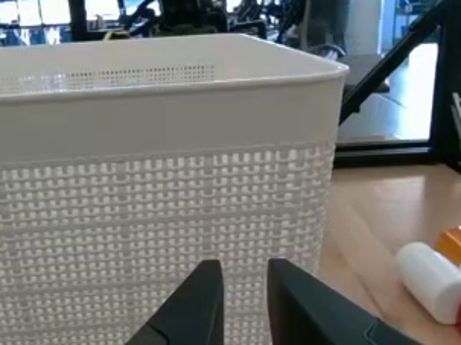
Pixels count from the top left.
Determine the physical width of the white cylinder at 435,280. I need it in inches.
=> Looks like 1.5 inches.
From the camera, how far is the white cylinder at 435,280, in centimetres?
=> I'd estimate 38.1 centimetres.
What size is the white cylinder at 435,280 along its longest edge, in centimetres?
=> Around 6.8 centimetres, longest side.
